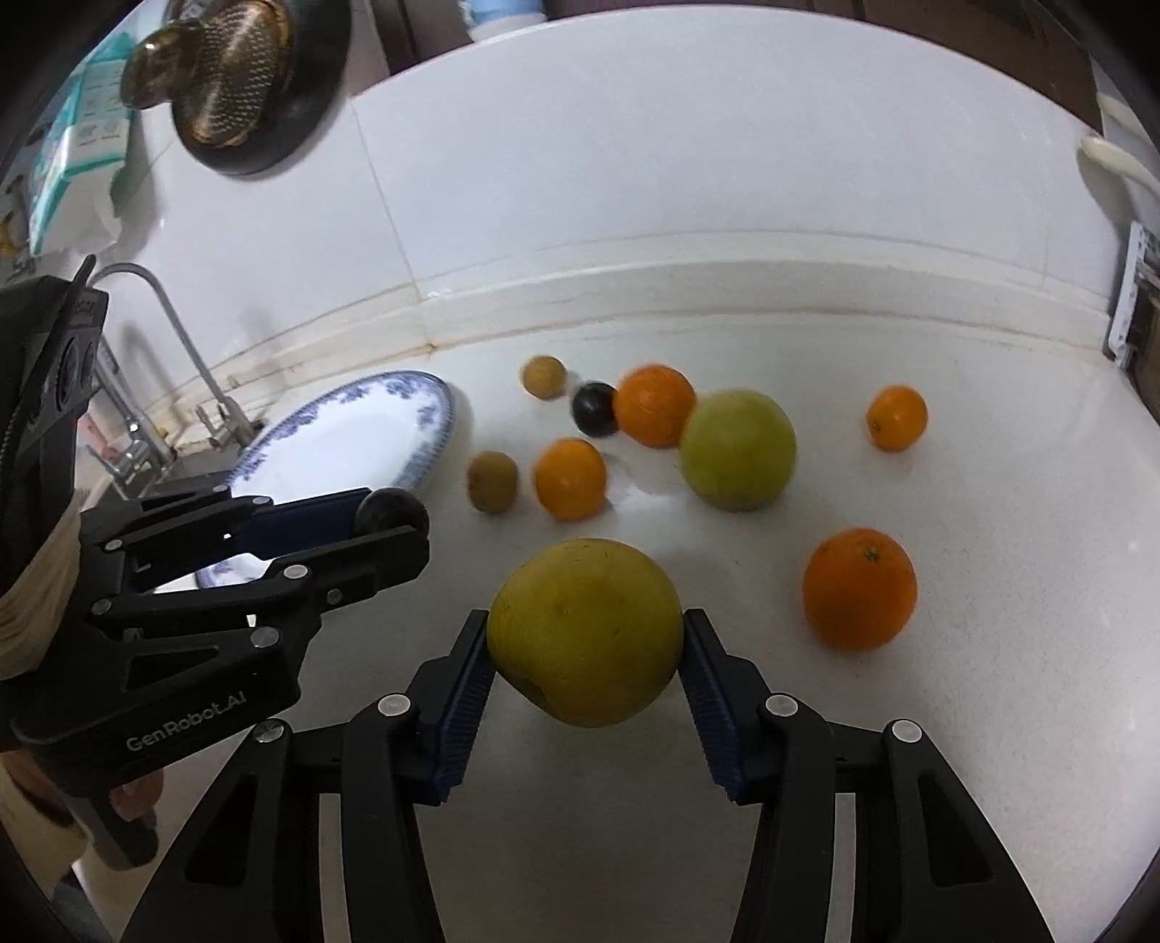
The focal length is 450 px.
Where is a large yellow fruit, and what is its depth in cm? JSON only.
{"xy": [586, 629], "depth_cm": 9.3}
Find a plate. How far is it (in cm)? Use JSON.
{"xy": [362, 429], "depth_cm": 28.5}
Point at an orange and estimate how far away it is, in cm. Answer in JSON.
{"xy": [654, 403], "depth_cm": 19.8}
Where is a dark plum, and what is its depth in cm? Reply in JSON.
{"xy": [387, 509], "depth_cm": 14.4}
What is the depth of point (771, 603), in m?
0.15
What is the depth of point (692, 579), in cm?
16.3
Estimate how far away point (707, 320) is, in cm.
30.4
